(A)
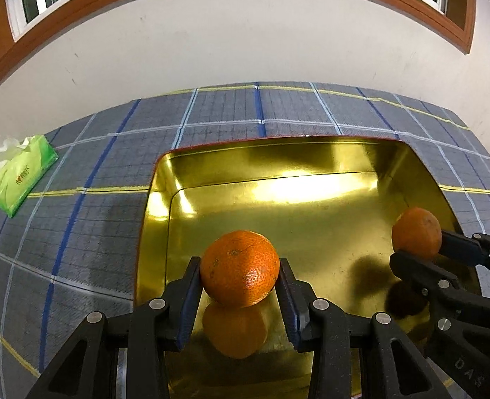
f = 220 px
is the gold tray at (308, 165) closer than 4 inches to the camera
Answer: nope
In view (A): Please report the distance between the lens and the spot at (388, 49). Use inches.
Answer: 14.6 inches
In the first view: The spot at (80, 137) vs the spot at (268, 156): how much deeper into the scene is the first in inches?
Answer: 4.1 inches
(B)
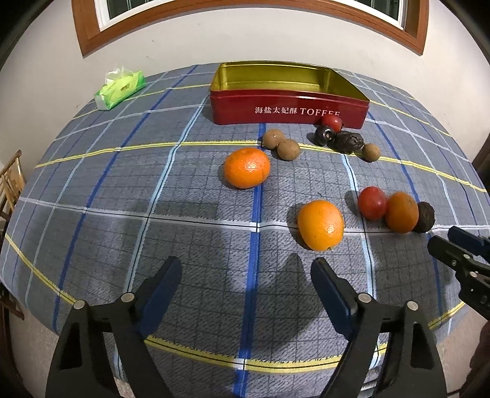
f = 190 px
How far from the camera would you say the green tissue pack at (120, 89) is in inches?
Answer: 13.1 inches
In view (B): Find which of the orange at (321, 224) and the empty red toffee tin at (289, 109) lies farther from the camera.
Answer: the empty red toffee tin
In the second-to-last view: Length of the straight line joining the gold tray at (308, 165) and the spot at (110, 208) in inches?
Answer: 7.9 inches
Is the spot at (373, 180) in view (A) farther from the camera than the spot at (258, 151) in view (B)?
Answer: yep
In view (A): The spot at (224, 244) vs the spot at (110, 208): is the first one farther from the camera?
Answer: nope
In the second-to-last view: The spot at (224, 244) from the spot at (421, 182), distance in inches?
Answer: 7.5 inches
